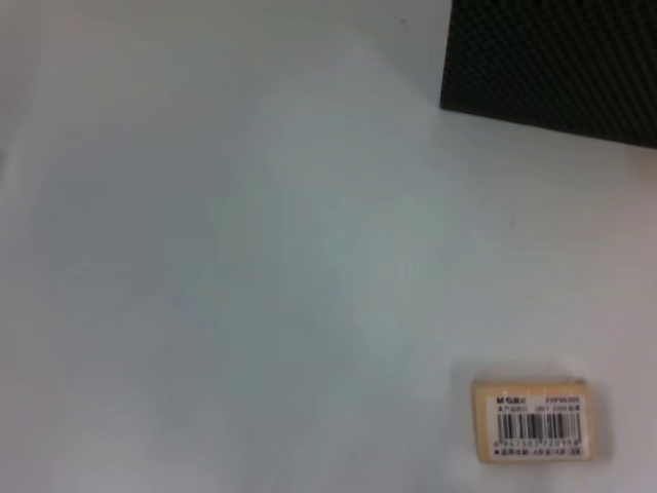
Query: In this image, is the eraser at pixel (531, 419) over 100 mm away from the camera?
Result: Yes
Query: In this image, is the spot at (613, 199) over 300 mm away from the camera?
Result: No
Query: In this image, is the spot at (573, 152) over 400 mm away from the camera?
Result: No
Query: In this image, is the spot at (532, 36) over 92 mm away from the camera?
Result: Yes
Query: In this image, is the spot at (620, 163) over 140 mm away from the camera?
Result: Yes
